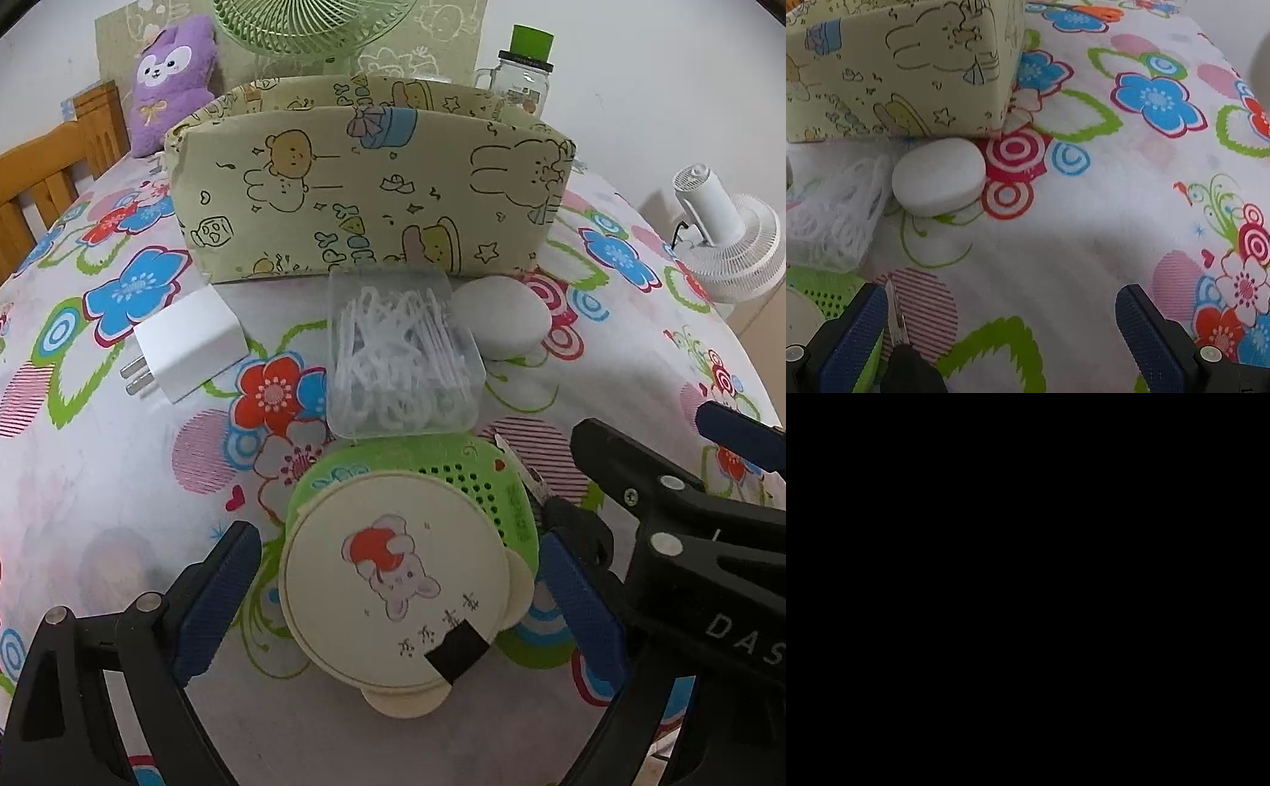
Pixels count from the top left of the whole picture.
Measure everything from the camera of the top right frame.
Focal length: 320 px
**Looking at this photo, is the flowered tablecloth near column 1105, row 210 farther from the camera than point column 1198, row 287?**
yes

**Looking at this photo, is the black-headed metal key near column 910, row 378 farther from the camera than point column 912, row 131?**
no

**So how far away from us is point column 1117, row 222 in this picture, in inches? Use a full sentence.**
From the lens, point column 1117, row 222 is about 7 in away.

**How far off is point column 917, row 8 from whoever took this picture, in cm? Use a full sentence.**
Point column 917, row 8 has a depth from the camera of 13 cm.

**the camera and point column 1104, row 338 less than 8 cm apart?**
no

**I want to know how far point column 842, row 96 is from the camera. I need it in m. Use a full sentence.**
The distance between the lens and point column 842, row 96 is 0.17 m.

